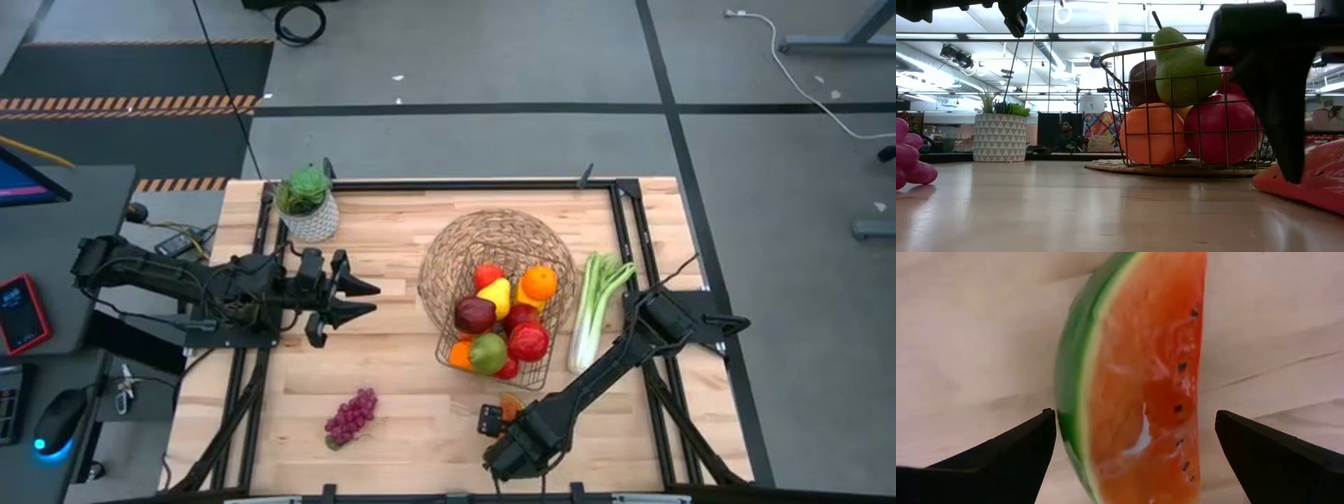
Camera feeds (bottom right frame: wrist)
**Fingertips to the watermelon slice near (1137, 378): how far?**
I'd put it at 38 mm.

